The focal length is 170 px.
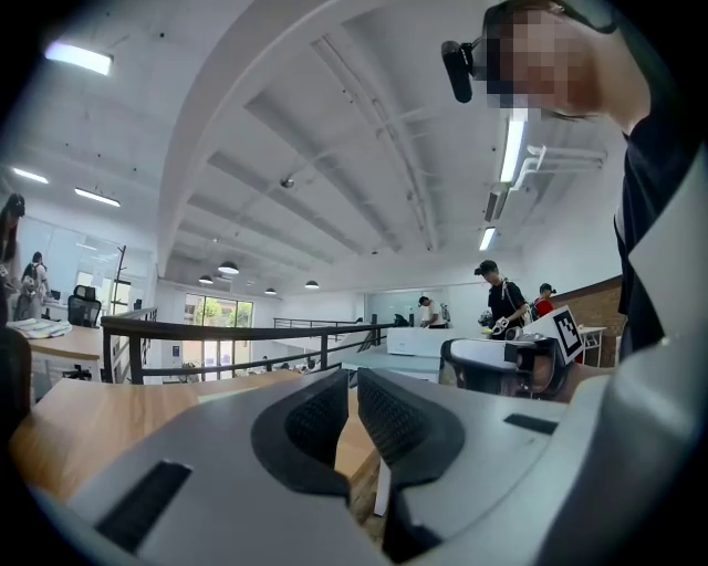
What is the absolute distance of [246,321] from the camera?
736.3 cm

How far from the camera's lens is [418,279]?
5917 millimetres

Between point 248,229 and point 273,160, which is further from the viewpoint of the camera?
point 248,229

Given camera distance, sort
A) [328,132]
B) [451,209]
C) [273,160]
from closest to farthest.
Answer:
[328,132], [273,160], [451,209]

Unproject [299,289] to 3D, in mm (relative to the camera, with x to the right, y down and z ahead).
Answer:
(-2618, 131, 7984)

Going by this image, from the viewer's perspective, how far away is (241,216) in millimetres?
3938

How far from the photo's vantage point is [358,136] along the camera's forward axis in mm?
2079

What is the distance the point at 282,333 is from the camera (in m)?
1.18

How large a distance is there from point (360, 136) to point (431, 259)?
474.3 cm

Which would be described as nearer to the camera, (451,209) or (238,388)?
(238,388)

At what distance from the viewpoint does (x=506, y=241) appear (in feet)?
13.22

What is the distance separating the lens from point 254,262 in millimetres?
6834

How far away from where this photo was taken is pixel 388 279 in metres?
6.43

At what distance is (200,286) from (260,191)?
5.68m

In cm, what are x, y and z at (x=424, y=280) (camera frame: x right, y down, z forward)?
(256.4, -22.3, 581.1)

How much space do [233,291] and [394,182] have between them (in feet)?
24.06

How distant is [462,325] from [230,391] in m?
6.07

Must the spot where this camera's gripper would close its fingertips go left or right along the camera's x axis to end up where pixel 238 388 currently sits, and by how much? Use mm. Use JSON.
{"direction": "left", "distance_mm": 551}

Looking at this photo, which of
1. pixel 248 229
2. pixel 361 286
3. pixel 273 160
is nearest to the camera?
pixel 273 160

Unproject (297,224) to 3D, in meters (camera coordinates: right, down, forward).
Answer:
(-1.703, -1.873, 4.820)

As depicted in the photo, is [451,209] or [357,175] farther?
[451,209]

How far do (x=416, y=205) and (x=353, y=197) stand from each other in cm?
138.5

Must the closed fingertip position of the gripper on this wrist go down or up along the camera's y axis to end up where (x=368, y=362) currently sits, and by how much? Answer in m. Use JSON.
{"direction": "down", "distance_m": 0.618}

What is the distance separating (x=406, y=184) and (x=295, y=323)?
6952 mm

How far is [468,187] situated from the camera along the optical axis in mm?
2680

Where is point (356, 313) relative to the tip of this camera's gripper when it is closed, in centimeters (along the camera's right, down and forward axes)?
(13.9, 104.0, 662.7)

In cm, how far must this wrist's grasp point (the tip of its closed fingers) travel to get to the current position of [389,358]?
155.3
